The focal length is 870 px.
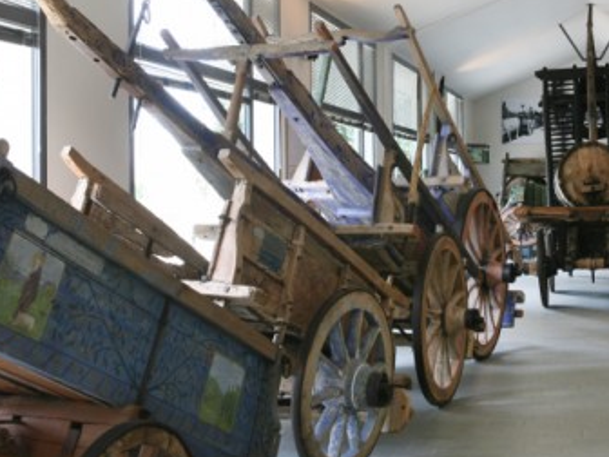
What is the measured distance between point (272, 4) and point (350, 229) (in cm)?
350

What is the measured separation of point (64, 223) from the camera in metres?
1.95

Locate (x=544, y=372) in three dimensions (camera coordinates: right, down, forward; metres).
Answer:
(1.55, 0.93, 5.50)

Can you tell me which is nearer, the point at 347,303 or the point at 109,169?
the point at 347,303

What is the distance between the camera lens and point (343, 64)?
3835 mm

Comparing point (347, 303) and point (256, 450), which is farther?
point (347, 303)

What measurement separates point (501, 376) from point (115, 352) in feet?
12.4

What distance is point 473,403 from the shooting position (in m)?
4.76

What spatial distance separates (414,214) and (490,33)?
8.24m

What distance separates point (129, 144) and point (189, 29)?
1.25 meters

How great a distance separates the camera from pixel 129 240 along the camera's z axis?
3363mm

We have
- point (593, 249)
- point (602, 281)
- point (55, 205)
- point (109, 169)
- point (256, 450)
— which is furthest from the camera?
point (602, 281)

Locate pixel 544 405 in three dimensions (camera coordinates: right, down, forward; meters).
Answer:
(1.31, 0.96, 4.66)

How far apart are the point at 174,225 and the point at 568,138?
5.40 meters

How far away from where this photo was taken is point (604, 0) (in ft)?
40.3

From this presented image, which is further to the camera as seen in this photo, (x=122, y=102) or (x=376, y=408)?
(x=122, y=102)

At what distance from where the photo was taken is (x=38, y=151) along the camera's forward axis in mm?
4097

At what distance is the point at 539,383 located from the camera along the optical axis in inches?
205

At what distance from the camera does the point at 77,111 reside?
433cm

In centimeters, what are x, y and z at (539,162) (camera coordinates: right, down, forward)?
(405, -114, 1460)

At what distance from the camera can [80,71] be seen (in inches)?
172

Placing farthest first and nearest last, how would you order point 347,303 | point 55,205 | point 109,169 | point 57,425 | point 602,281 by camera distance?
point 602,281
point 109,169
point 347,303
point 57,425
point 55,205

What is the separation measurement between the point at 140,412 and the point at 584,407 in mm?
3068
